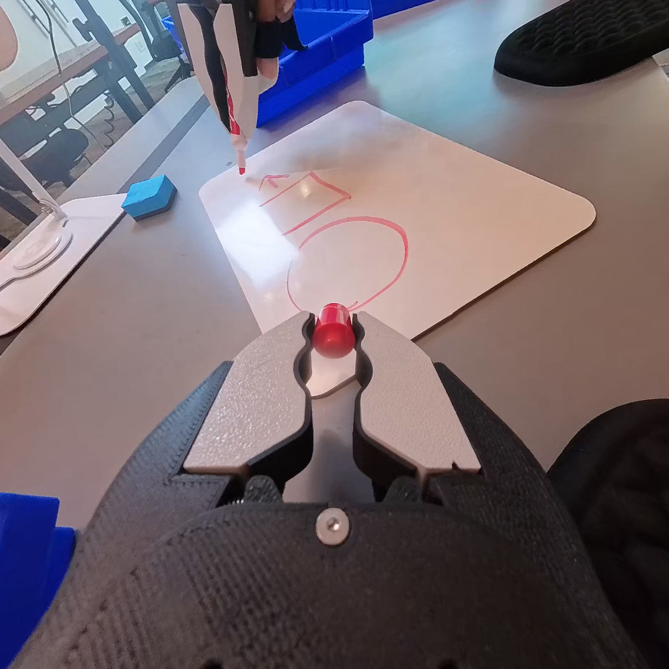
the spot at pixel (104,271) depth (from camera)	30.2cm
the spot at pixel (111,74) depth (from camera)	152.5cm
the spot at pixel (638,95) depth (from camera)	22.5cm
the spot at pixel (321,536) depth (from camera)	5.0cm
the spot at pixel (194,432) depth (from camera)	7.1cm
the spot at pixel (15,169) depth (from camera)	33.3cm
